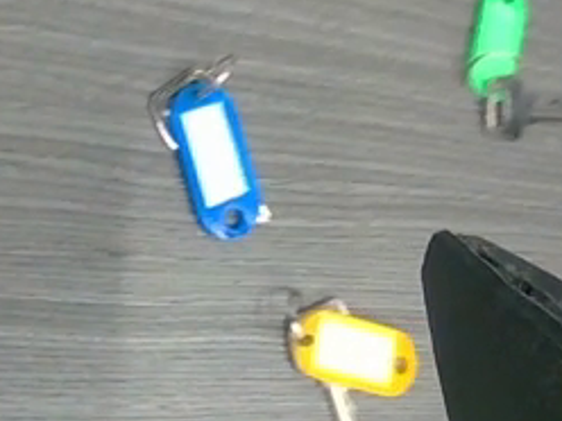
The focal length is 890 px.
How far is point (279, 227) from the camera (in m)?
0.284
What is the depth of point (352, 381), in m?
0.282
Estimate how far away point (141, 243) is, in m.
0.263
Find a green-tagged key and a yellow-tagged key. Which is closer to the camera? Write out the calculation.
Green-tagged key: pixel (501, 19), depth ≈ 33.4 cm
Yellow-tagged key: pixel (350, 351), depth ≈ 28.2 cm
Comparison: 28.2 < 33.4
Answer: yellow-tagged key
